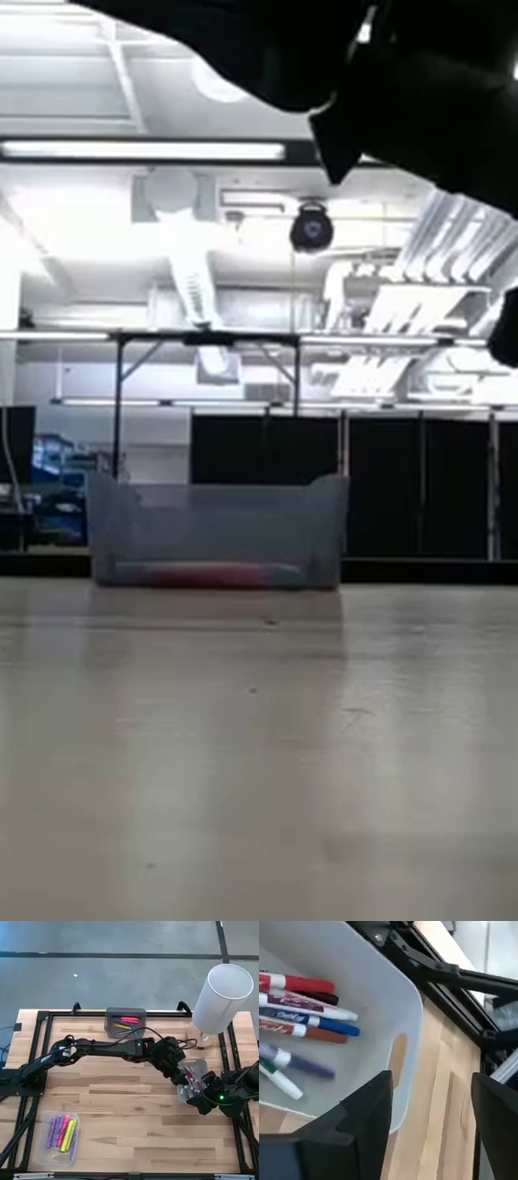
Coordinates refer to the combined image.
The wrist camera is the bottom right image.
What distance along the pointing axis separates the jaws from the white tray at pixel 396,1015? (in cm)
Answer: ~16.1 centimeters.
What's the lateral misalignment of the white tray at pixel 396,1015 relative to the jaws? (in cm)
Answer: 2.9 centimeters to the left.
